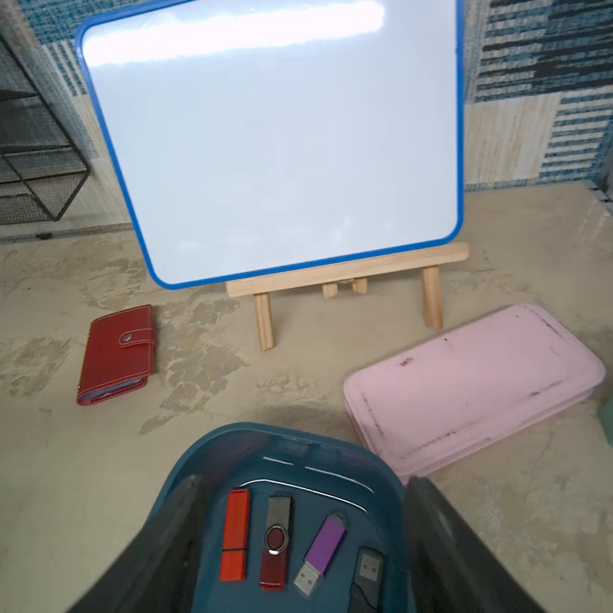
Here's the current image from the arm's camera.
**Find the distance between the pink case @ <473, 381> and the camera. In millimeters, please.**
About 286 mm.

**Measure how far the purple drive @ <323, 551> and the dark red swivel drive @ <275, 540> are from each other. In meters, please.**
About 0.035 m.

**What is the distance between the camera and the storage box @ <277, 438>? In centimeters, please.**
About 24.9 cm.

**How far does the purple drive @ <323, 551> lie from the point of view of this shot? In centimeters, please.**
About 24.3 cm.

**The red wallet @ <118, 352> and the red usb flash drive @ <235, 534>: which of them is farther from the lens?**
The red wallet.

